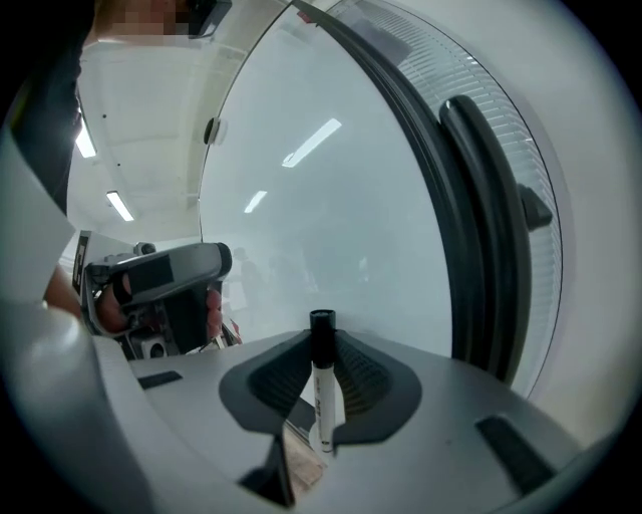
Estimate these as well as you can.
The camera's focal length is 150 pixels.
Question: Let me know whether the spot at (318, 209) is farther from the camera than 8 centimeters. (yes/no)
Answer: yes

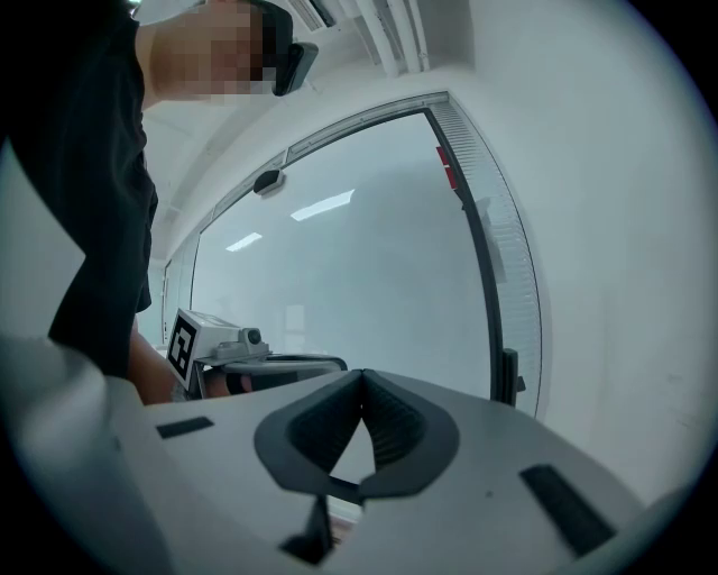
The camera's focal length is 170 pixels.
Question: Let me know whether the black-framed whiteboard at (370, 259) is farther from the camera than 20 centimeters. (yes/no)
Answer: yes

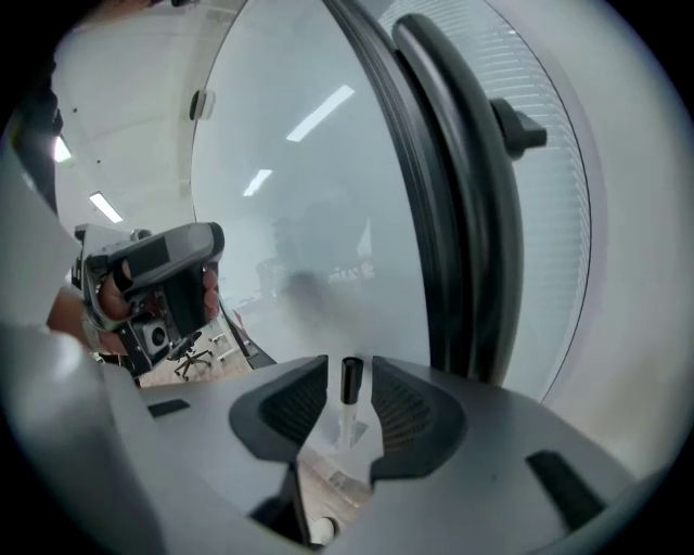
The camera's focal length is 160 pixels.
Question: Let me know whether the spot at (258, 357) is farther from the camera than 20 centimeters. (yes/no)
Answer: yes

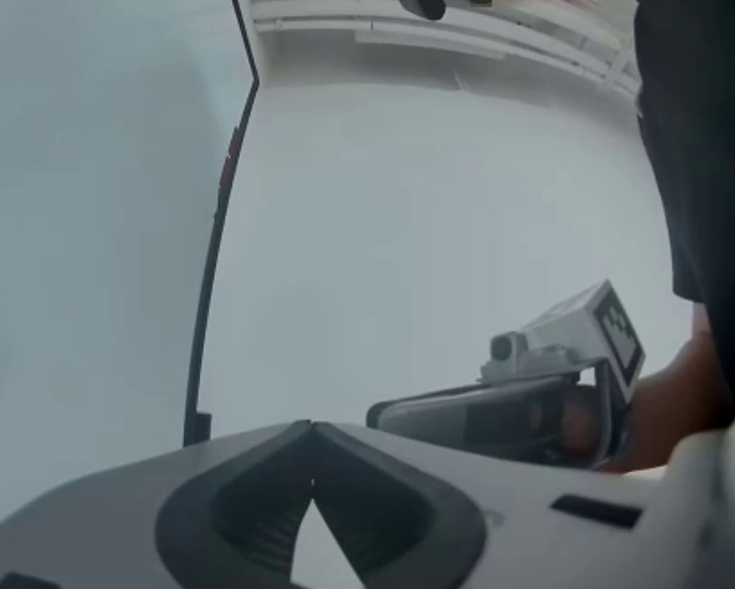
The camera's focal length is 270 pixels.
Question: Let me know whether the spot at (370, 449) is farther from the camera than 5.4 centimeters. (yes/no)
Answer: yes

